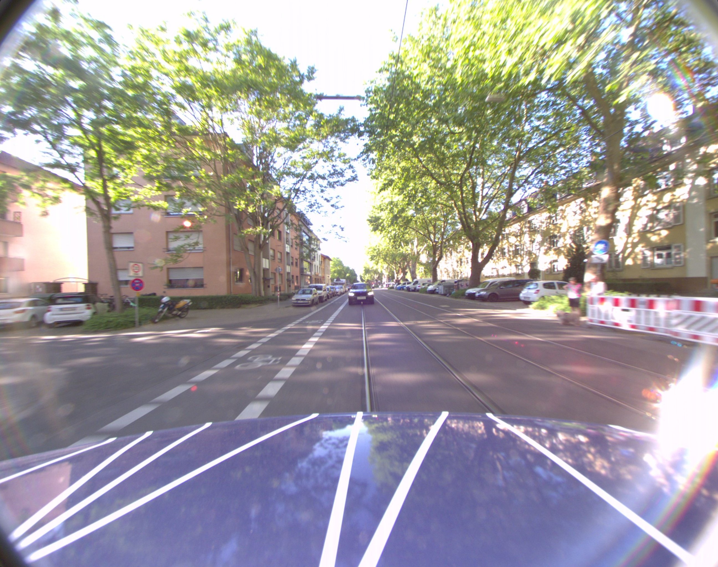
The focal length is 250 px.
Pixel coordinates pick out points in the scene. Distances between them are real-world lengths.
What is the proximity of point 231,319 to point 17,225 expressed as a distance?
22427 mm

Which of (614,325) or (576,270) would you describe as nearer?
(614,325)

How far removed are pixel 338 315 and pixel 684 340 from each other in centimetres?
1174

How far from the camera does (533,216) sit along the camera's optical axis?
32.7 meters

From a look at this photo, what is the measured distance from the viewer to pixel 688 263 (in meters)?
17.4

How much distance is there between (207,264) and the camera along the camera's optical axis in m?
20.5

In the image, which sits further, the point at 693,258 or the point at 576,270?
the point at 576,270

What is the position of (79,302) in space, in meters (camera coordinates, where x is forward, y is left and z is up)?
(12.37, 13.75, -0.77)

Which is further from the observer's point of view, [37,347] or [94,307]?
[94,307]

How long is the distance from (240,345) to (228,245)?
50.8ft

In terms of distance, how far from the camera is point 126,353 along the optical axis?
6.88 meters

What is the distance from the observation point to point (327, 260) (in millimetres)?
75285

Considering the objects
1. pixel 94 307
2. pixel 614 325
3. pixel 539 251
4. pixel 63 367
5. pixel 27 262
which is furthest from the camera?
pixel 539 251

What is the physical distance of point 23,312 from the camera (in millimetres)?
11687

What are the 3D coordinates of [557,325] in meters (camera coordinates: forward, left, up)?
(8.91, -6.97, -1.38)

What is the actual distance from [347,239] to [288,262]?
56.8ft

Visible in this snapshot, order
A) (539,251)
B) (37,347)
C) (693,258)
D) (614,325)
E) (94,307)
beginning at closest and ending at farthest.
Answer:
(614,325) → (37,347) → (94,307) → (693,258) → (539,251)

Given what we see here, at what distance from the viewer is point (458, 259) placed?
58.5 meters

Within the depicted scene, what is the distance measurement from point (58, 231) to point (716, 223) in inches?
2066

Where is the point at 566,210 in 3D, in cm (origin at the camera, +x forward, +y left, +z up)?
(2771, -2264, 833)

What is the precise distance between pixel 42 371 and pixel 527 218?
42.3 m

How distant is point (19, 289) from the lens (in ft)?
67.9

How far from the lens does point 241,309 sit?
1698cm
